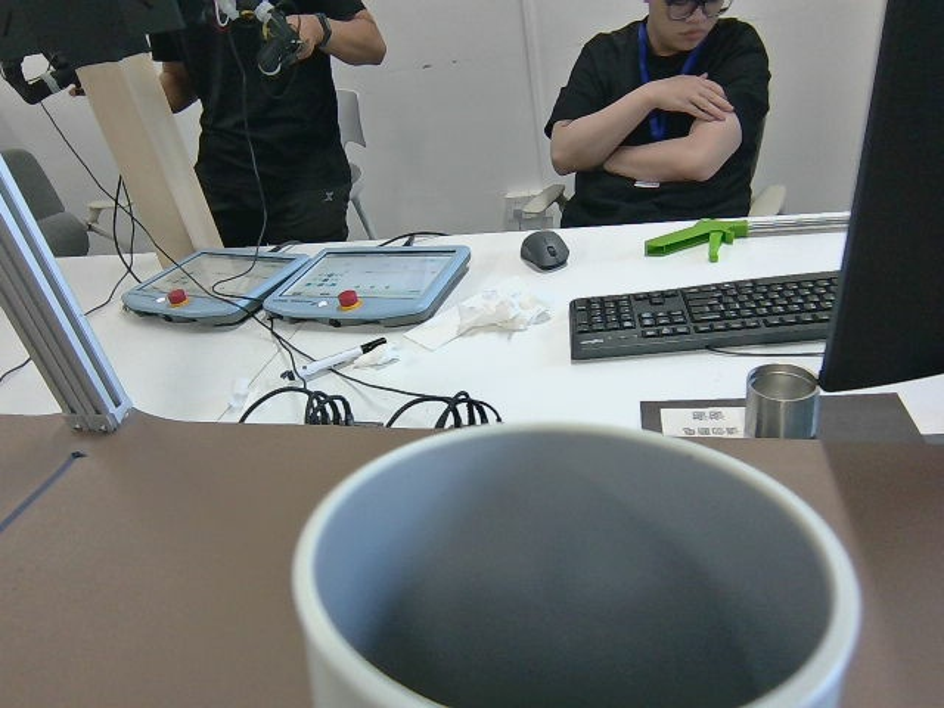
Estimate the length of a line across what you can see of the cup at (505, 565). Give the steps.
Physical size ≈ 8.5 cm
Edges: (294, 565), (850, 565)
Size in pixels = 850 - 294 = 556 px
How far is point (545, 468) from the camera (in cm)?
14.3
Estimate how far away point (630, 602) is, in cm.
14.4
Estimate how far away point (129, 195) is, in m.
1.30
